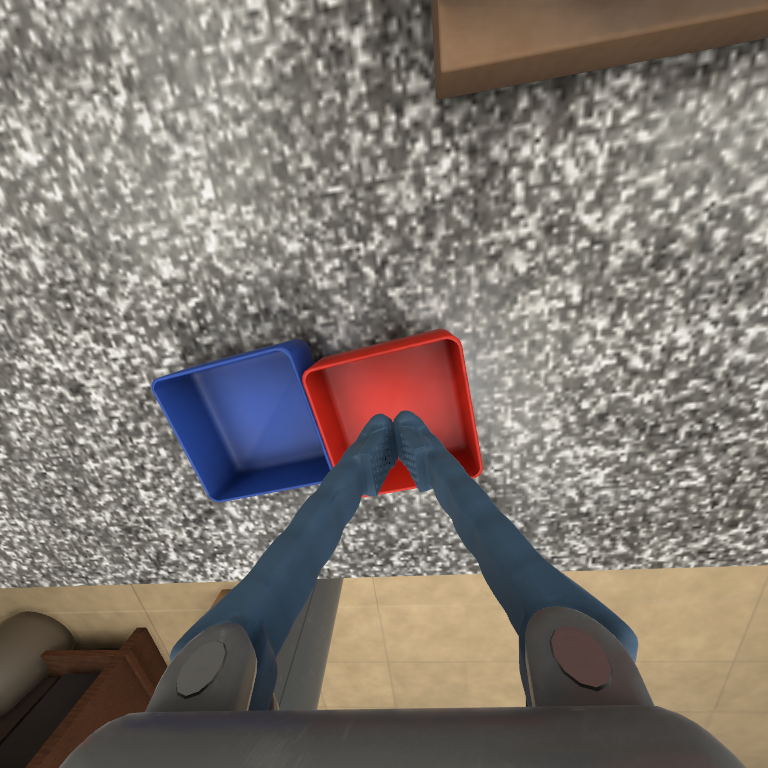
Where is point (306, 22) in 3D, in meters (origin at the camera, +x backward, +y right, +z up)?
(-0.178, -0.050, 0.235)

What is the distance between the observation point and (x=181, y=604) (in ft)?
5.584

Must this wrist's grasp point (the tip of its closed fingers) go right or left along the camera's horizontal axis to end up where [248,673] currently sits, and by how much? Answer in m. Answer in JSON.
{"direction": "left", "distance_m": 0.037}

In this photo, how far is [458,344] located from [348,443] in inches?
5.63

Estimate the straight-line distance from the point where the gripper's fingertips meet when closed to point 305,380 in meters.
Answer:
0.081

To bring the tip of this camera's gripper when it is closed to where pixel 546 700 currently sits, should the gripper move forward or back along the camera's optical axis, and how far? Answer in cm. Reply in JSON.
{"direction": "back", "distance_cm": 12.8}

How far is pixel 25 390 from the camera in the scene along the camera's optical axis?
0.274 meters

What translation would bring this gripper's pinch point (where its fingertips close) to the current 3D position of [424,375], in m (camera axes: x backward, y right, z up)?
(-0.068, 0.028, 0.040)

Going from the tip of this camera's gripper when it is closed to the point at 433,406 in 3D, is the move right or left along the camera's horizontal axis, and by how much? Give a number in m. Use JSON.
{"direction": "right", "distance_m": 0.038}

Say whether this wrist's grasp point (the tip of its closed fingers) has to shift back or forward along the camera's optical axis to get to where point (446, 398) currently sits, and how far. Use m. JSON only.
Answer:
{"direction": "forward", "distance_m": 0.073}

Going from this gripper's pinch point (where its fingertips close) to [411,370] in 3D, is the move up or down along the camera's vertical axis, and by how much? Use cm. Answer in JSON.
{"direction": "up", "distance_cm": 4.4}

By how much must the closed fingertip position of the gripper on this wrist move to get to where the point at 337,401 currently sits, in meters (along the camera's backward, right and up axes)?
(-0.081, -0.051, 0.016)

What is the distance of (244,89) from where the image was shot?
19.0 centimetres

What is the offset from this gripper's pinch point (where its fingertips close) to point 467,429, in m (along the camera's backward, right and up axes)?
(-0.065, 0.065, -0.008)

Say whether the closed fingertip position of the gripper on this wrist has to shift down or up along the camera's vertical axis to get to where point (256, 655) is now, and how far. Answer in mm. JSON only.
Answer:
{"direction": "down", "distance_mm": 33}

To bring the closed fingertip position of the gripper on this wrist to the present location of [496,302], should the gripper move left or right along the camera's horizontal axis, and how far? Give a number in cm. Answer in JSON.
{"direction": "right", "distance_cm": 8.4}

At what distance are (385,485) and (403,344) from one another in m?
0.125

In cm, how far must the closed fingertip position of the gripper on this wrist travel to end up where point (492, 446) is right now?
13.4

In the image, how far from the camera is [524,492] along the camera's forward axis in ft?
0.905

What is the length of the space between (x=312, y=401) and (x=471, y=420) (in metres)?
0.122
